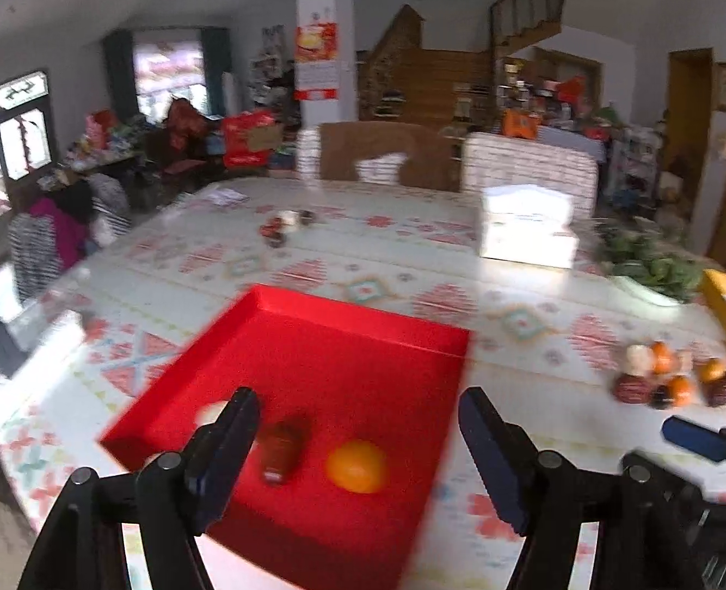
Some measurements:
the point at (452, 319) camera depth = 0.347 metres.
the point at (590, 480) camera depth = 0.061 metres.
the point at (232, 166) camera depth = 2.595 metres.
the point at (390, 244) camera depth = 0.496 metres.
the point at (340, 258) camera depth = 0.463 metres.
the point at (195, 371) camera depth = 0.276 metres.
